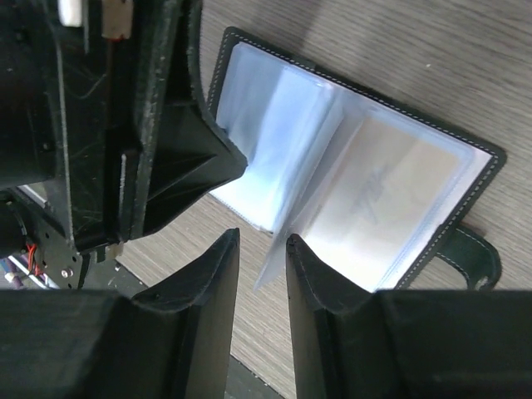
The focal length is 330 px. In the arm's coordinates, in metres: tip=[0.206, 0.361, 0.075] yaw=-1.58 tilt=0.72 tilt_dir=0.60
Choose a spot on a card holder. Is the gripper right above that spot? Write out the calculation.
Card holder: at (376, 180)
Where the gripper would land: (301, 207)
Error right in the image ≈ 0.041 m
Error up in the image ≈ 0.020 m
Image right, in the arm's axes = (cos(yaw), sin(yaw)) = (cos(-1.58), sin(-1.58)) = (-0.009, -1.000)
Image up, in the arm's axes = (-sin(yaw), cos(yaw)) = (1.000, -0.009)
Move = error right · image right + error up · image up = 0.041 · (-0.009, -1.000) + 0.020 · (1.000, -0.009) = (0.020, -0.041) m
New position = tip + move = (0.206, 0.361) + (0.020, -0.041) = (0.226, 0.320) m
Length of the move = √(0.020² + (-0.041)²) = 0.046 m
Lined up (within 0.02 m)? 0.046 ≥ 0.02, so no
